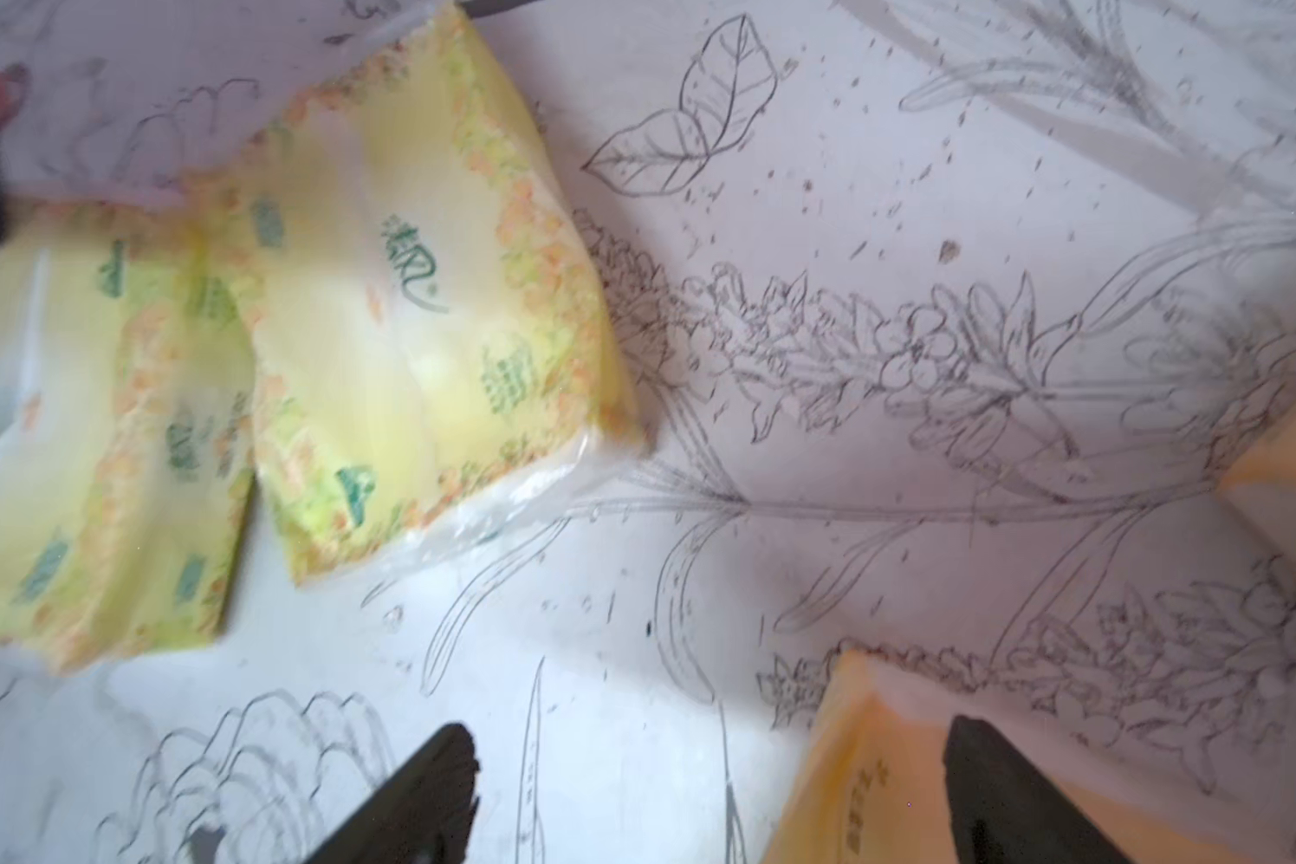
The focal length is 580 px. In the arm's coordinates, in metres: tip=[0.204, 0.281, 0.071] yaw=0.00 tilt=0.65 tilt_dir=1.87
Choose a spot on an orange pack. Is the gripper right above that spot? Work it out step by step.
Orange pack: at (868, 816)
Spot straight below the gripper: (766, 665)
Offset right in the picture ≈ 0.025 m
Offset up in the picture ≈ -0.015 m
Picture right, in the arm's axes = (cos(yaw), sin(yaw)) = (cos(0.00), sin(0.00)) = (1.000, 0.000)
Picture up, in the arm's axes = (-sin(yaw), cos(yaw)) = (0.000, 1.000)
Move = offset right × picture right + offset up × picture up = 0.025 × (1.000, 0.000) + (-0.015) × (0.000, 1.000) = (0.025, -0.015) m
Goal = tip + move = (0.204, 0.281) + (0.025, -0.015) = (0.229, 0.266) m
Length of the move = √(0.025² + (-0.015)²) = 0.029 m
Lined up (within 0.02 m)? 0.029 ≥ 0.02, so no
